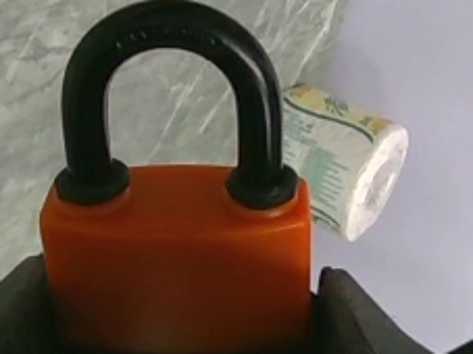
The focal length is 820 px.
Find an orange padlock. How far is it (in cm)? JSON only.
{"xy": [178, 265], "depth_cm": 12.1}
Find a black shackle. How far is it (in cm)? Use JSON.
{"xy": [261, 182], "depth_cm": 12.1}
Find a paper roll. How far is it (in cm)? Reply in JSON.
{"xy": [349, 150], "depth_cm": 60.7}
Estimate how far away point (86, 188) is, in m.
0.122
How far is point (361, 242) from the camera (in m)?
0.773
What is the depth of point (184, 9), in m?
0.110
